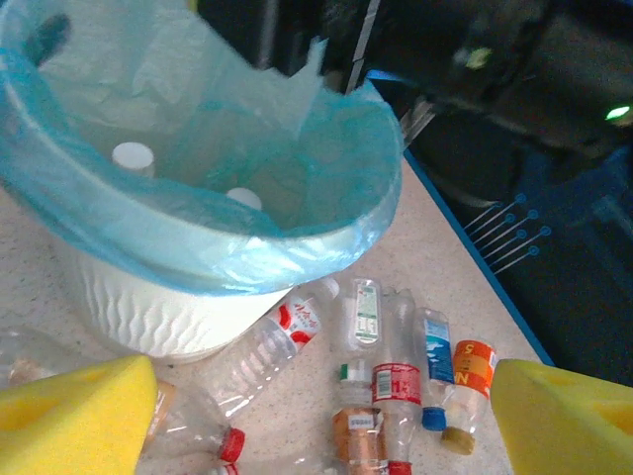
Operator: If air were blown at the light-blue bag at [141, 73] from the photo's middle outward, which way would the light-blue bag at [141, 73] be pushed, right or left?
Robot: left
Operator: To keep a napkin apart from the light-blue bag at [141, 73], which side of the photo, left or right, should it be placed on?
Robot: right
